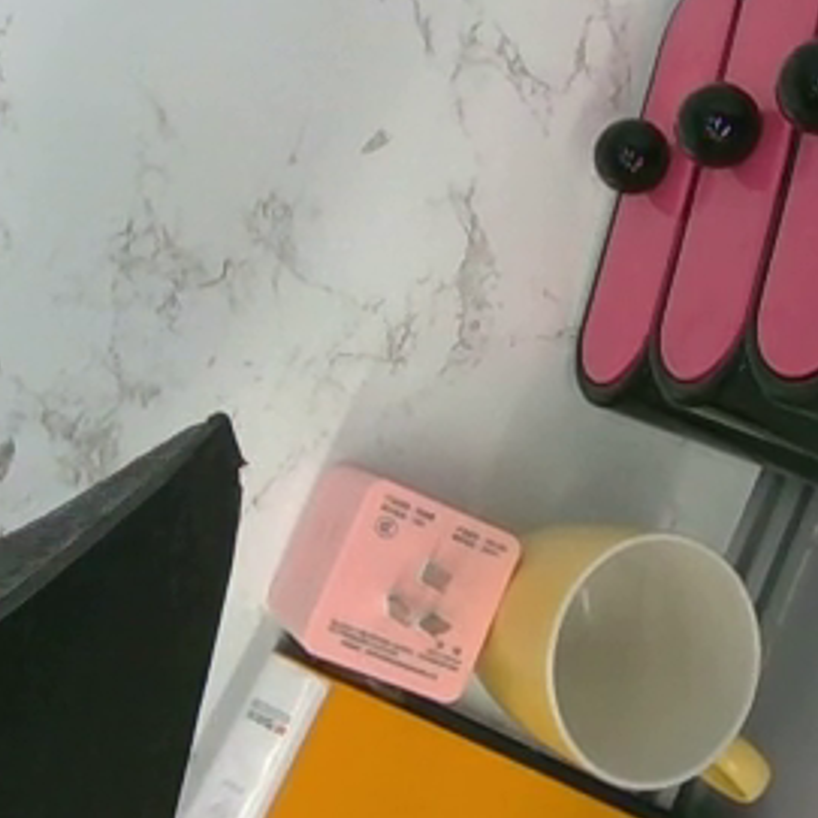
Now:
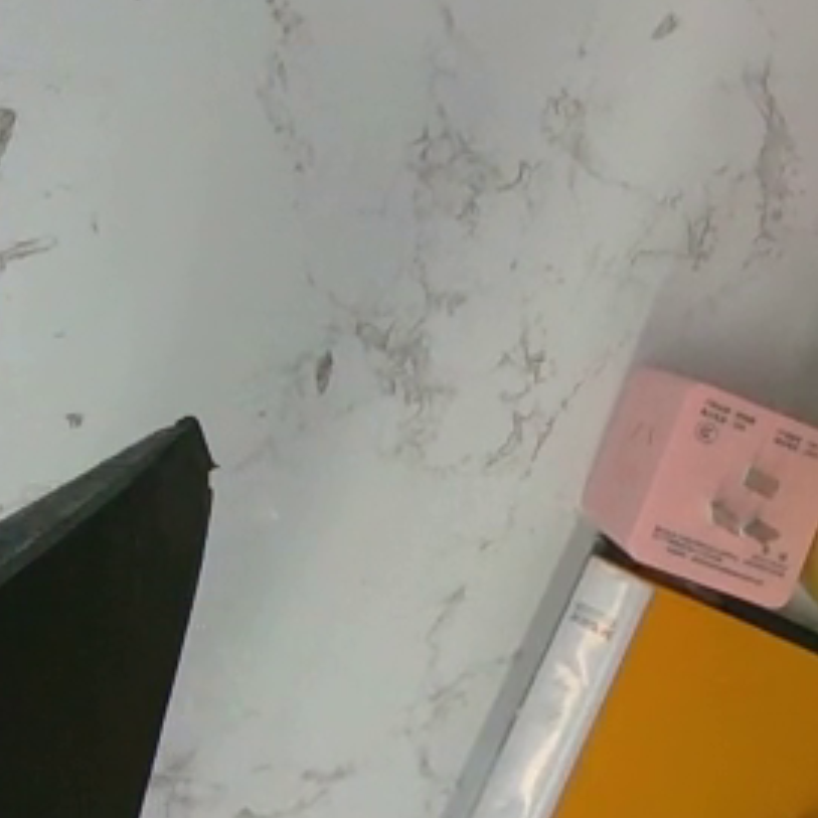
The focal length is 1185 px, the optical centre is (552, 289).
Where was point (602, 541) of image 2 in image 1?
[284, 639]
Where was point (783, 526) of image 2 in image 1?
[456, 620]
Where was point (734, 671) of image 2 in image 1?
[411, 769]
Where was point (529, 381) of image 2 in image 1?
hidden
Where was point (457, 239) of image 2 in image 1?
[154, 332]
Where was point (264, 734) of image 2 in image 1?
out of view
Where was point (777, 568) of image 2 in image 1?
[450, 662]
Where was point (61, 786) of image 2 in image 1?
on the gripper
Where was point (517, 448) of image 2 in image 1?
hidden
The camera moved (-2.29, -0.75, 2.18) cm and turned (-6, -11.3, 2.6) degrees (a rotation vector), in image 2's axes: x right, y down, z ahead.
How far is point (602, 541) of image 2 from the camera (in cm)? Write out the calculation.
Match in image 1: (284, 639)
Lens distortion: small
With the camera's turn undone = (284, 639) rotated by (6, 11.3, -2.6) degrees = (538, 507)
Disparity in x = 538 - 602 = -64 px
Pixels from centre = 538 - 552 = -14 px
Depth = (focal length * move right - pixels from centre * move ahead) / disparity = (1185 * (-2.29) - (-14) * 2.18) / (-64) = (-2713.65 - (-30.52)) / (-64) = -2683.13 / (-64) = 41.9 cm
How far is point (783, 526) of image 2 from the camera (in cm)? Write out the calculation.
Match in image 1: (456, 620)
Lens distortion: small
With the camera's turn undone = (456, 620) rotated by (6, 11.3, -2.6) degrees = (702, 489)
Disparity in x = 702 - 783 = -81 px
Pixels from centre = 702 - 552 = 150 px
Depth = (focal length * move right - pixels from centre * move ahead) / disparity = (1185 * (-2.29) - 150 * 2.18) / (-81) = (-2713.65 - 327) / (-81) = -3040.65 / (-81) = 37.5 cm
